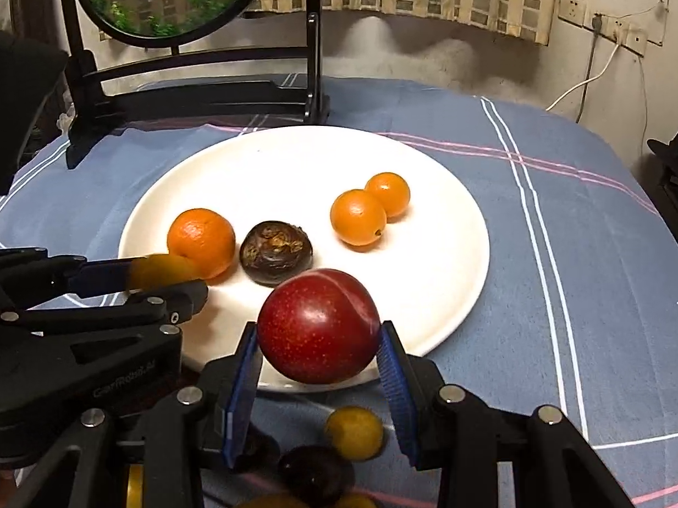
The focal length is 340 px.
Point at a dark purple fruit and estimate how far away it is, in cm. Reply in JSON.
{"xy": [276, 252], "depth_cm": 20.2}
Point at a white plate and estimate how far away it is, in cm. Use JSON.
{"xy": [435, 238], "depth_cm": 23.3}
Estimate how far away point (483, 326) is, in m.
0.187
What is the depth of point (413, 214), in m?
0.256
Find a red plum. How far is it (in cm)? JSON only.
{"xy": [320, 326], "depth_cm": 9.7}
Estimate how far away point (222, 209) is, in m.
0.270
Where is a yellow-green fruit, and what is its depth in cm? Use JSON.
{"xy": [163, 271], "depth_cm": 17.3}
